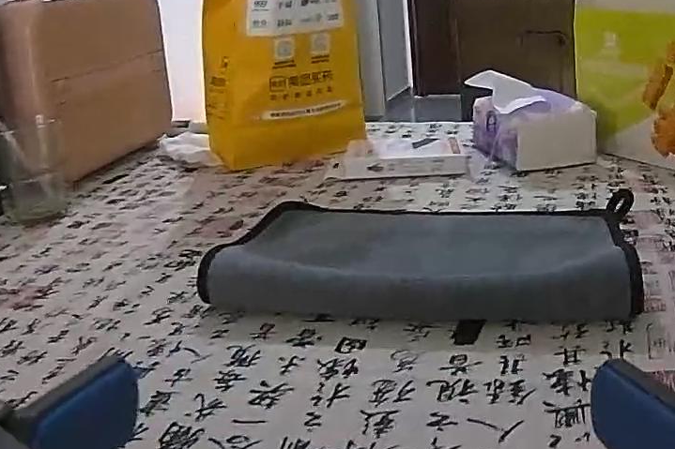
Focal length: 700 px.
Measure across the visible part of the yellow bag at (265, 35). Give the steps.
Real size ~ 19.0 cm
Opposite edges: (203, 40), (355, 28)
Apparent size = sqrt((355 - 203)**2 + (40 - 28)**2) = 152 px
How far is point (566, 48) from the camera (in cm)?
143.1
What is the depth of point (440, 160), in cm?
74.8
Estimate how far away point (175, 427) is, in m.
0.349
